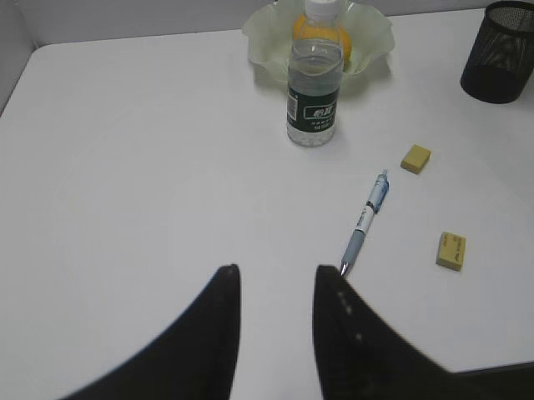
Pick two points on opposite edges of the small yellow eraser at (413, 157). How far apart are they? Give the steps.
Physical size ≈ 2.3 cm
Edge pixels: (407, 153), (424, 164)
Apparent size = √((424 − 407)² + (164 − 153)²) = 20 px
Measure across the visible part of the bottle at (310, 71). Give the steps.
Physical size ≈ 5.6 cm
Edge pixels: (289, 69), (341, 75)
Apparent size = √((341 − 289)² + (75 − 69)²) = 52 px
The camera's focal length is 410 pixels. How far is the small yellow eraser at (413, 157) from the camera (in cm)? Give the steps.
Distance = focal length × physical size ÷ apparent size = 410 × 2.3 ÷ 20 = 47.1 cm
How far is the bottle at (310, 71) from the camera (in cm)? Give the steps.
Distance = focal length × physical size ÷ apparent size = 410 × 5.6 ÷ 52 = 44.2 cm
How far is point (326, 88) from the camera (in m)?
0.440
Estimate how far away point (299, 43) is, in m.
0.424
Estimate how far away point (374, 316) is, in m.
0.089
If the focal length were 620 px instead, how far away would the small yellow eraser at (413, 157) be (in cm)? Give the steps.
Distance = focal length × physical size ÷ apparent size = 620 × 2.3 ÷ 20 = 71.3 cm
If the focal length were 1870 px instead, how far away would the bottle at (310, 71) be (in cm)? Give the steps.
Distance = focal length × physical size ÷ apparent size = 1870 × 5.6 ÷ 52 = 201.4 cm
